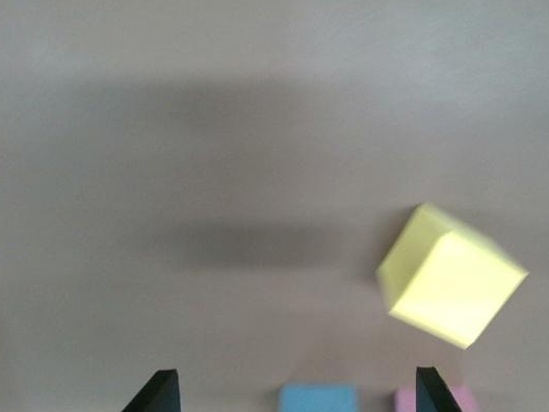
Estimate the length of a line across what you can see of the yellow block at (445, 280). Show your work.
Physical span ≈ 8.2 cm
Edge pixels: (393, 247), (496, 313)
Span in pixels = sqrt((496 - 393)^2 + (313 - 247)^2) = 122 px
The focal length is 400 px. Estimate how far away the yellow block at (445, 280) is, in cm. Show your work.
Depth = focal length * physical span / span in pixels = 400 * 8.2 / 122 = 26.9 cm
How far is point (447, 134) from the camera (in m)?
0.28
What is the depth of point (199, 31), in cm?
25.1
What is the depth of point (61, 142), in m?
0.27
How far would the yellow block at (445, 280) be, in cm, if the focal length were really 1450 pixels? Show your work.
Depth = focal length * physical span / span in pixels = 1450 * 8.2 / 122 = 97.5 cm
